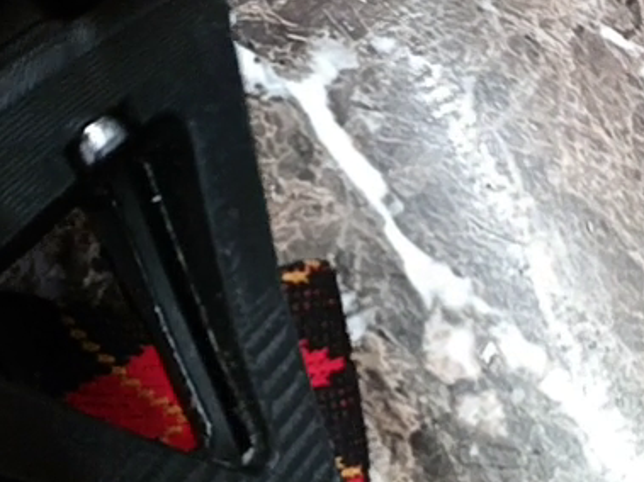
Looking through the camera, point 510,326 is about 10.9 centimeters away.
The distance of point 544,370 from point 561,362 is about 0.4 centimeters.
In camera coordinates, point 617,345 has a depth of 10.7 centimeters.
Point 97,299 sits 11.5 centimeters from the camera.
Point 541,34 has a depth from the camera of 12.2 centimeters.
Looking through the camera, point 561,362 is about 10.7 centimeters away.
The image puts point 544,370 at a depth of 10.7 centimeters.
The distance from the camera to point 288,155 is 12.0 centimeters.
